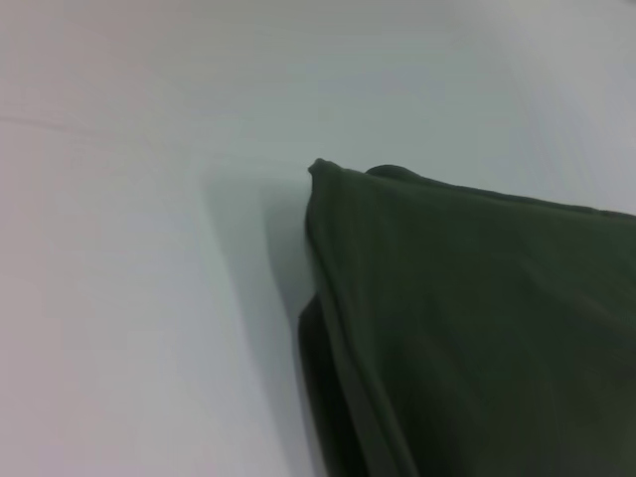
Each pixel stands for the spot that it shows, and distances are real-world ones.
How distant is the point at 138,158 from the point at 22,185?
5.4 centimetres

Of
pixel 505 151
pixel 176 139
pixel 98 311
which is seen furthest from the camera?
pixel 505 151

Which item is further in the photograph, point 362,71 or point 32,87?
point 362,71

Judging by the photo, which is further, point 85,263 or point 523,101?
point 523,101

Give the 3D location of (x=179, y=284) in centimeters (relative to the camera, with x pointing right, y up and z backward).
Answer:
(-5.3, -1.7, -24.3)

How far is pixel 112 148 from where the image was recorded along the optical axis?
283 mm

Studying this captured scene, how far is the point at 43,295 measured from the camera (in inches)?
8.57

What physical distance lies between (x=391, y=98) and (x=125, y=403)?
0.284 m

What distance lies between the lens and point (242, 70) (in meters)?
0.370

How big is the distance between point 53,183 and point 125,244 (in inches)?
1.67

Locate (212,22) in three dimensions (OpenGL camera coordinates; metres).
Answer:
(-0.064, 0.143, -0.397)

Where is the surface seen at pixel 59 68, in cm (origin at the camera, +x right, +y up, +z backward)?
(-12.7, 8.8, -30.9)

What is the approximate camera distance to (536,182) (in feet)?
1.320

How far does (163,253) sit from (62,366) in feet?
0.212

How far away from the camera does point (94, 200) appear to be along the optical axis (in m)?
0.258

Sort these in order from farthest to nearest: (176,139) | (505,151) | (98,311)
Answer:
(505,151) > (176,139) > (98,311)

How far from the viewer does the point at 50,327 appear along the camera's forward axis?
0.210m

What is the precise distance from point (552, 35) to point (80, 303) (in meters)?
0.589

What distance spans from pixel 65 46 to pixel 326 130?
0.484ft

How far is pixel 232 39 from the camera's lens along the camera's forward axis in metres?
0.391

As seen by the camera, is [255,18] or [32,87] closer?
[32,87]

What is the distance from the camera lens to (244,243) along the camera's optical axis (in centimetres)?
27.0

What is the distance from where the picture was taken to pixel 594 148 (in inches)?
18.62
